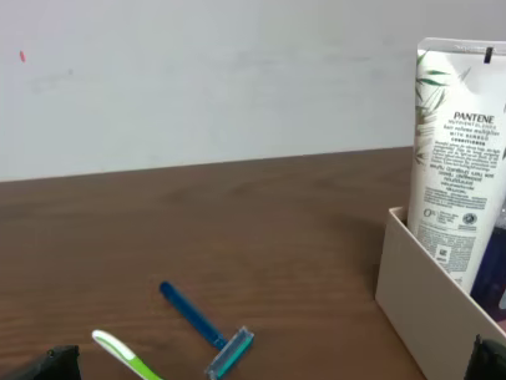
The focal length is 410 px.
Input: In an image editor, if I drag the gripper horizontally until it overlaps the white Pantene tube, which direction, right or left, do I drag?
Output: Right.
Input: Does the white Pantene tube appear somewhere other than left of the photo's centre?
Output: Yes.
